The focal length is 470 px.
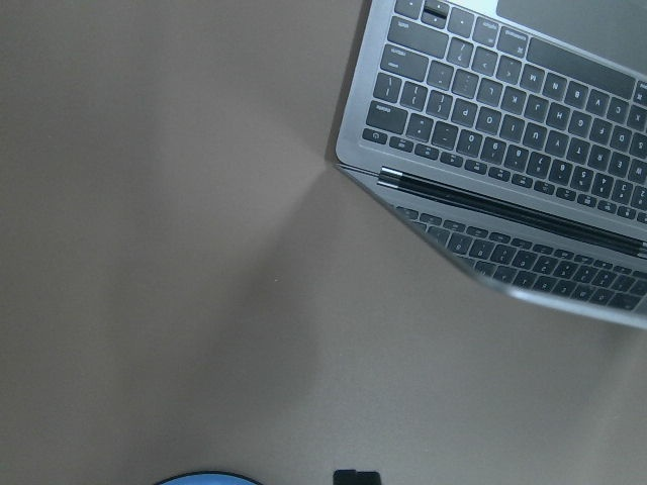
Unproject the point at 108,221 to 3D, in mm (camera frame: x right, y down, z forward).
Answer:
(-130, -14, 285)

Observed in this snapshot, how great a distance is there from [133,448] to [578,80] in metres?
0.395

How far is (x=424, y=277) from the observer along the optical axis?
33.5 cm

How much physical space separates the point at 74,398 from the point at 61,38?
0.215m

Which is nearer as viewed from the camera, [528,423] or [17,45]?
[17,45]

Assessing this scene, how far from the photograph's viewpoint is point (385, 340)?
333mm

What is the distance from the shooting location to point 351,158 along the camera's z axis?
1.004 feet

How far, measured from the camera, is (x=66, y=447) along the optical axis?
0.293 m

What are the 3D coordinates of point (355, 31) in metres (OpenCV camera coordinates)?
(0.020, -0.139, 0.306)

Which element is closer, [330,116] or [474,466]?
[330,116]

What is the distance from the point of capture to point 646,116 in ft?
1.151

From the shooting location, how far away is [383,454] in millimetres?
341

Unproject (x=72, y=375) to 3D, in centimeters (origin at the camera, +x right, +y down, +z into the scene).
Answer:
(-15.5, 8.0, 28.9)

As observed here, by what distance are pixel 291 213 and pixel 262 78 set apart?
8.7 cm

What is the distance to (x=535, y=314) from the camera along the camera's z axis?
358 millimetres

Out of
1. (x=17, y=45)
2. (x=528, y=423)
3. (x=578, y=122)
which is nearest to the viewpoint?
(x=17, y=45)

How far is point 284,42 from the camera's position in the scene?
0.973ft

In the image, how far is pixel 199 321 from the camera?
0.303 meters

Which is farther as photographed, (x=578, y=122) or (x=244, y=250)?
(x=578, y=122)

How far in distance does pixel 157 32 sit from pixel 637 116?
0.342m

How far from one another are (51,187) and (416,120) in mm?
230

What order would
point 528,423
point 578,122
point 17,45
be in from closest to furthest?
point 17,45 → point 578,122 → point 528,423

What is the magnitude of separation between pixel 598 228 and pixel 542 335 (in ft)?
0.301
